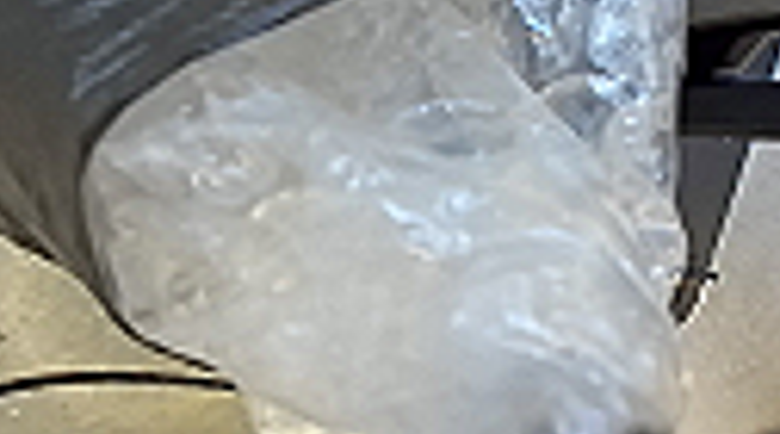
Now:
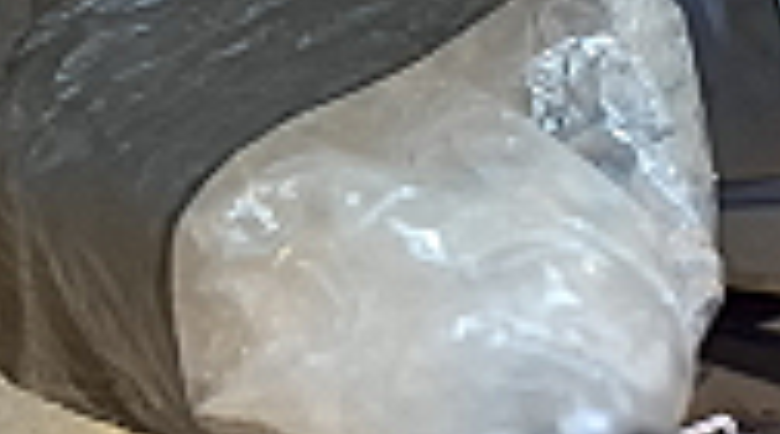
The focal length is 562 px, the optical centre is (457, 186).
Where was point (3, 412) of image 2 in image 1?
out of view
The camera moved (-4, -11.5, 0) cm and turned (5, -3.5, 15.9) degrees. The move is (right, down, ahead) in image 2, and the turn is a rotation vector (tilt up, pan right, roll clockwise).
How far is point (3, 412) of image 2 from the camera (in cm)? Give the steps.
Same point in image 1: out of view, so can't triangulate
Estimated depth ≈ 59.8 cm
